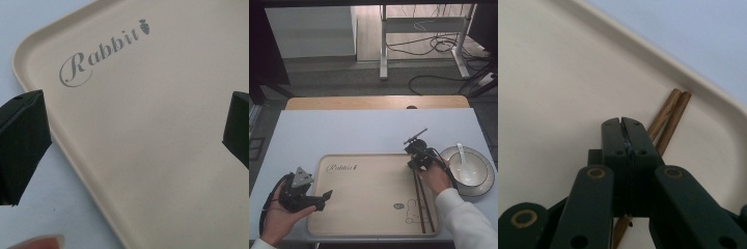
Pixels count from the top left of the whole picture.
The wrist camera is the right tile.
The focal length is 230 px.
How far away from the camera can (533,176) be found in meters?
0.113

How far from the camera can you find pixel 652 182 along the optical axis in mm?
76

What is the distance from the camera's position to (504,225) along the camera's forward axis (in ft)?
0.168

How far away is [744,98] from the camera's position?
0.126 meters

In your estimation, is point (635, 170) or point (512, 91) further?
point (512, 91)

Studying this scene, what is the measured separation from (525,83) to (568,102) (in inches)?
1.01

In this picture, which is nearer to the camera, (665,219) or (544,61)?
(665,219)

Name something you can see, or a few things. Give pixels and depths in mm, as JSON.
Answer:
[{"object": "chopsticks", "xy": [669, 116], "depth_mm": 119}]

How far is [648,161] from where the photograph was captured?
7.7 centimetres

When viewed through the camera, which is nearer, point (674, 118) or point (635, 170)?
point (635, 170)

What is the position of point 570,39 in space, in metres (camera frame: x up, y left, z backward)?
(0.046, 0.028, -0.119)

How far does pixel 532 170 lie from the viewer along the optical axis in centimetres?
11.3

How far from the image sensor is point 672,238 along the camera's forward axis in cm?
6.6

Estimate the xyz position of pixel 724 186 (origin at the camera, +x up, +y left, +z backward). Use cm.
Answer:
(-3.1, -5.1, -11.9)

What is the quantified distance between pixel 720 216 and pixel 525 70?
4.31 inches

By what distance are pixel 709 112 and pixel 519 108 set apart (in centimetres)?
9.9

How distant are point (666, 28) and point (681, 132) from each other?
0.058m

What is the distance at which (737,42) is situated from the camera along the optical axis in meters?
0.129
